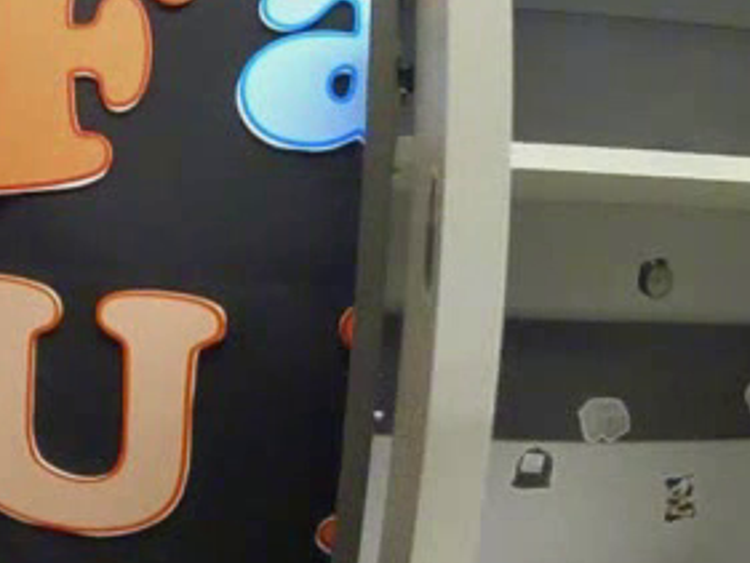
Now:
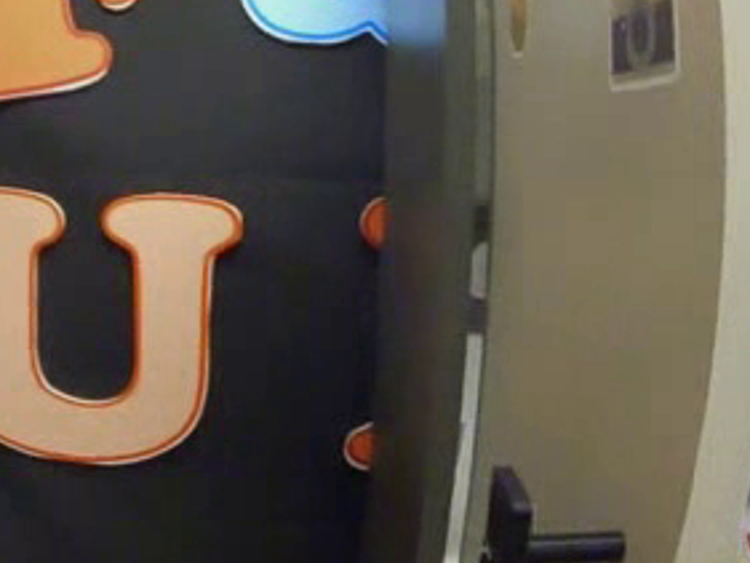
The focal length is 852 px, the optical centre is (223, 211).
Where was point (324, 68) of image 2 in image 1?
[311, 175]
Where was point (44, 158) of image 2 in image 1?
[45, 251]
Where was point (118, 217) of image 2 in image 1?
[112, 310]
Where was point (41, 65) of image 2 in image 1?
[46, 162]
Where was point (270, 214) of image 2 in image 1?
[254, 314]
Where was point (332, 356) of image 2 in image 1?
[304, 449]
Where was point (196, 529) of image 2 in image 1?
out of view
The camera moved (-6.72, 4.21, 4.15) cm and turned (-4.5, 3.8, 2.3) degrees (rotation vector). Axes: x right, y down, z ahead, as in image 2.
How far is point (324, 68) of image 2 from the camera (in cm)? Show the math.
Match in image 1: (311, 175)
Lens distortion: too large to triangulate
Estimated depth ≈ 80.6 cm
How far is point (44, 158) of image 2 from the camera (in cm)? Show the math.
Match in image 1: (45, 251)
Lens distortion: too large to triangulate
Estimated depth ≈ 81.8 cm
